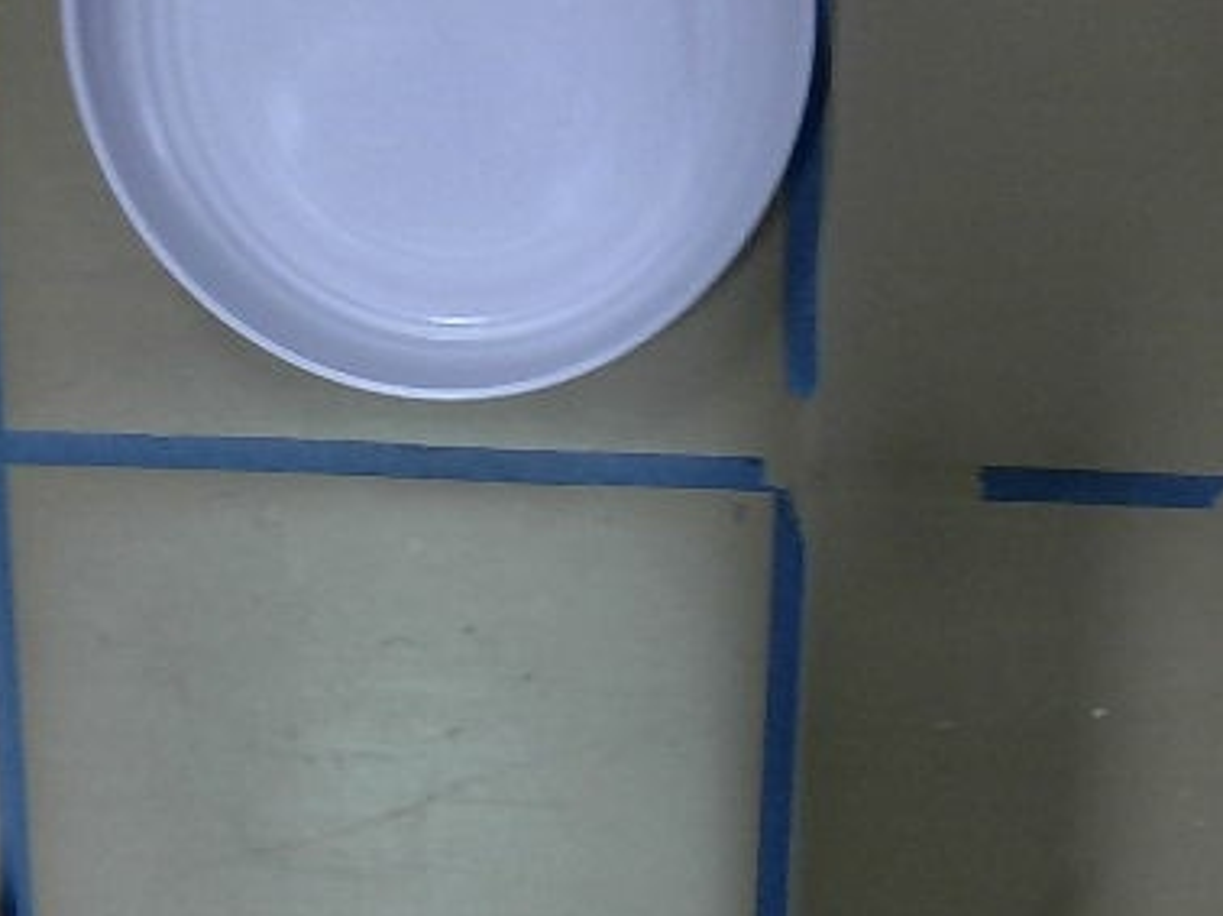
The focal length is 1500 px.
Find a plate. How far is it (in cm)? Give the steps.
Location: (444, 124)
Edges: (88, 131), (794, 131)
Apparent size = 794 - 88 = 706 px
True size ≈ 19.0 cm
Depth = focal length × true size / apparent size = 1500 × 19.0 / 706 = 40.4 cm
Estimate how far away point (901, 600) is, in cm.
45.1
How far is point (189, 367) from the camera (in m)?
0.440
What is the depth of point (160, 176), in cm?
41.4
